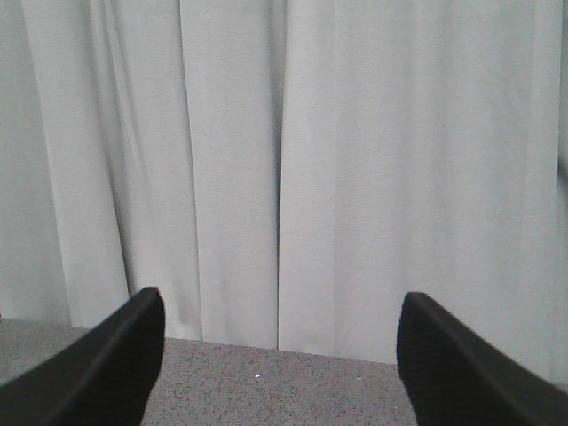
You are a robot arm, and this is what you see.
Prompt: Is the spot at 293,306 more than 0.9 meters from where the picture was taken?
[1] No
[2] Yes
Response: [1]

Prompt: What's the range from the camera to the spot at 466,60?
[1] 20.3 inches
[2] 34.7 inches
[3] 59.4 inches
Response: [1]

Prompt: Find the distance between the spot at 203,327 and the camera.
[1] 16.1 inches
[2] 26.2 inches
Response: [2]

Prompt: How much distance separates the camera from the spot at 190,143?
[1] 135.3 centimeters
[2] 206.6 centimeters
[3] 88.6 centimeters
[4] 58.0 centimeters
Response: [4]

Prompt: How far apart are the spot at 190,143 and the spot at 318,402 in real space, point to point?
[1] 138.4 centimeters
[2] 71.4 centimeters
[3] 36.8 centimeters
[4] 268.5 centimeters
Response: [3]

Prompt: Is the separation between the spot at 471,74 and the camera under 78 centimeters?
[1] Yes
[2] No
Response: [1]

